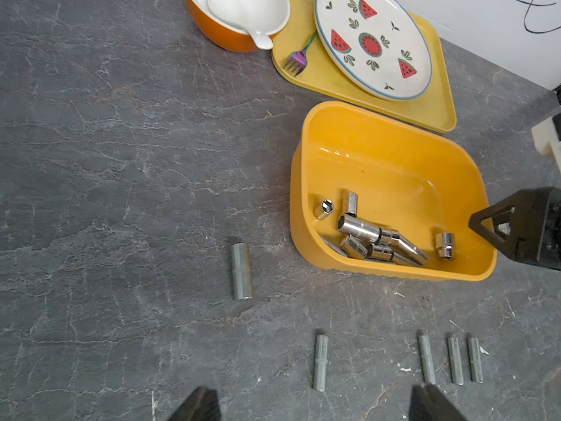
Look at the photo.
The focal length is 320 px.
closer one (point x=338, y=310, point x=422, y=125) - point x=338, y=310
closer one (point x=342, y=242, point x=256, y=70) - point x=342, y=242
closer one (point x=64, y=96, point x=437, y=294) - point x=64, y=96
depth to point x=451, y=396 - 33 cm
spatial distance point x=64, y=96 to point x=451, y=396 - 48 cm
